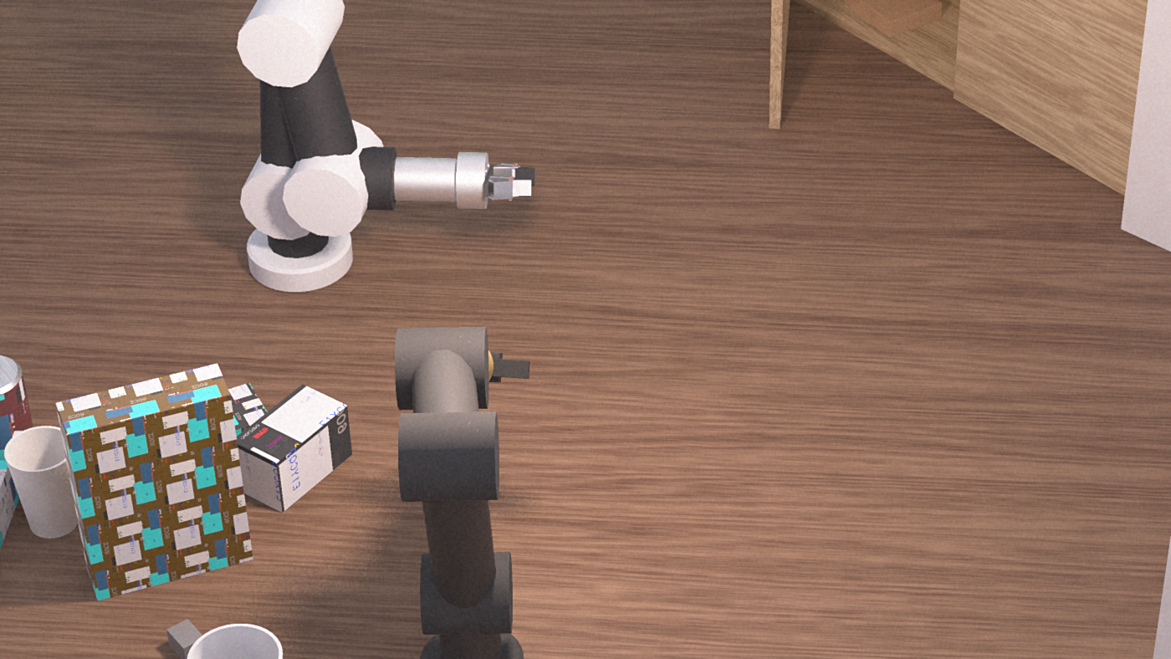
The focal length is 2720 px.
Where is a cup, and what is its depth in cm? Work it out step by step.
Position in the image: (43, 480)
Endpoints: (29, 428), (50, 538)
Size in the image = √((50 − 29)² + (538 − 428)²) = 112 px
Physical size ≈ 12.2 cm
Depth = focal length × physical size / size in the image = 2720 × 12.2 / 112 = 296.3 cm
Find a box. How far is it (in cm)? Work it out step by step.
Position in the image: (155, 480)
Endpoints: (75, 502), (240, 461)
Size in the image = √((240 − 75)² + (502 − 461)²) = 170 px
Physical size ≈ 17.5 cm
Depth = focal length × physical size / size in the image = 2720 × 17.5 / 170 = 280.0 cm
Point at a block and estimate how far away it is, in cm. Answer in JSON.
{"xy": [182, 637], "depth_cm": 281.6}
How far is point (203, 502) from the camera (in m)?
2.87
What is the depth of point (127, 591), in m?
2.90
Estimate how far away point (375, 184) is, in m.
3.18
